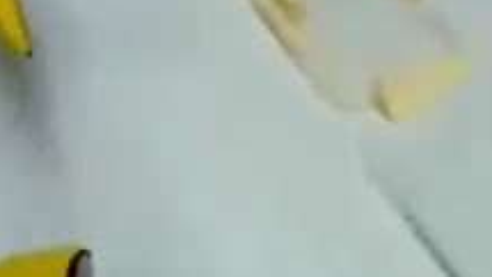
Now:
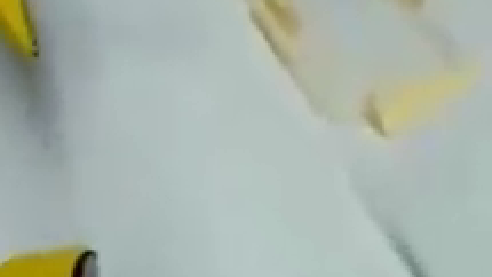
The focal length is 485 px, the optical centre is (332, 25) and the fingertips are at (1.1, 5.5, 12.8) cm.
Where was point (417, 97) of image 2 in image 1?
[422, 84]
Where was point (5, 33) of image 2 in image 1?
out of view
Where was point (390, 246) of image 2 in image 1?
[404, 224]
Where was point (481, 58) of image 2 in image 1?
[479, 47]
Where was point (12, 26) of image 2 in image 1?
[4, 25]
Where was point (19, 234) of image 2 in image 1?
[17, 233]
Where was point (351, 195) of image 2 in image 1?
[362, 177]
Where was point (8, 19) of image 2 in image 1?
out of view
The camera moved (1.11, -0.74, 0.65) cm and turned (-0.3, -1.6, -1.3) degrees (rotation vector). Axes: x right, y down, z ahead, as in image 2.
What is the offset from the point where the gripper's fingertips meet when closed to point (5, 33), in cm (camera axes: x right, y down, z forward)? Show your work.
Match in image 1: out of view, so can't triangulate
Estimated depth ≈ 18.7 cm
Right of the camera ≈ -15.1 cm
Down from the camera ≈ 0.4 cm
From the fingertips = (right, down, depth) − fingertips = (-15.1, 0.4, 18.7) − (1.1, 5.5, 12.8) = (-16.2, -5.1, 5.9) cm
If I closed now, would that point be between the fingertips? no
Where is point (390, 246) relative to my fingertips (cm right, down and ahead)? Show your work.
Match in image 1: (404, 224)
Lens distortion: large, but it has little effect on this depth
Corrected for the turn = (404, 224) rotated by (0.3, 1.6, 1.3) degrees = (413, 224)
Disparity in x = 413 − 390 = 23 px
Pixels from centre = 413 − 332 = 81 px
Depth = (focal length × move right − pixels from centre × move ahead) / disparity = (485 × 1.11 − 81 × 0.65) / 23 = (538.35 − 52.65) / 23 = 485.7 / 23 = 21.1 cm
Right of the camera ≈ 2.7 cm
Down from the camera ≈ 10.4 cm
From the fingertips = (right, down, depth) − fingertips = (2.7, 10.4, 21.1) − (1.1, 5.5, 12.8) = (1.6, 4.9, 8.3) cm
If I closed now, would that point be between the fingertips? no
